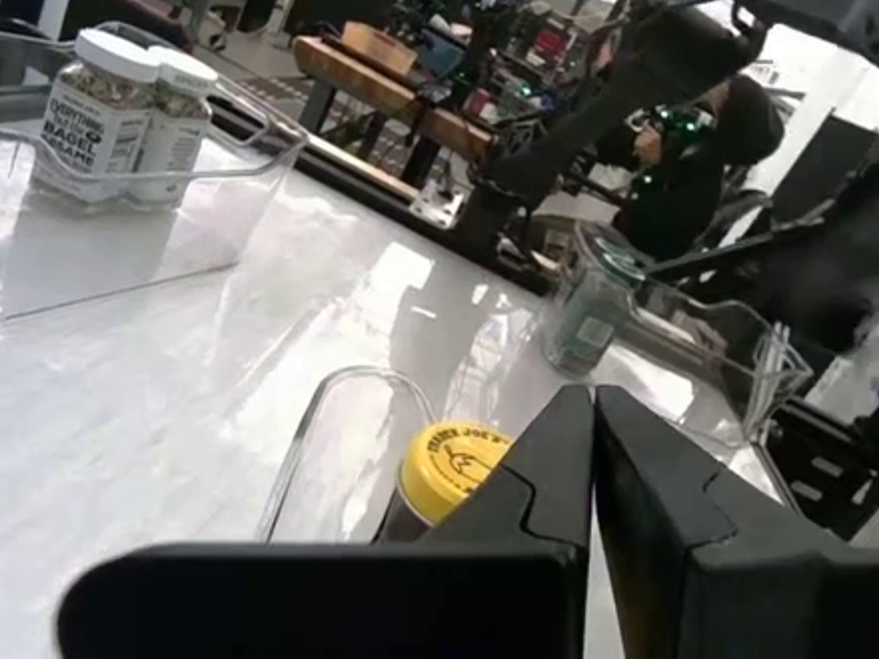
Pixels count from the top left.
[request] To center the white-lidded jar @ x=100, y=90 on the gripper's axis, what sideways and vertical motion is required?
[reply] 28.5 cm to the left / 4.5 cm up
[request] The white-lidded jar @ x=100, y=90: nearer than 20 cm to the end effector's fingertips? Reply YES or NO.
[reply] NO
